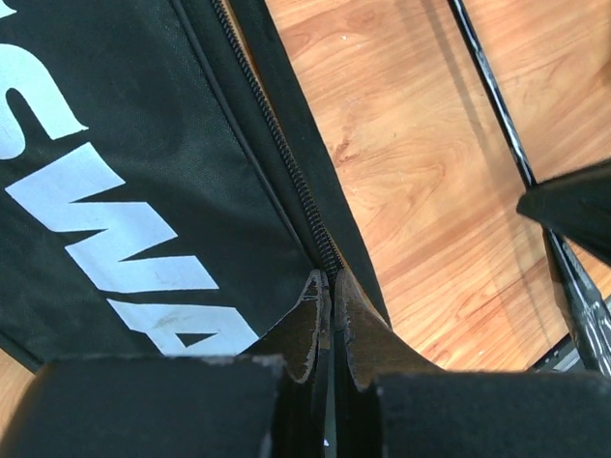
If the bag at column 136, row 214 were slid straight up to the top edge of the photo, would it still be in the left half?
yes
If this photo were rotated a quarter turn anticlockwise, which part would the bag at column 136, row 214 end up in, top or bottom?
bottom
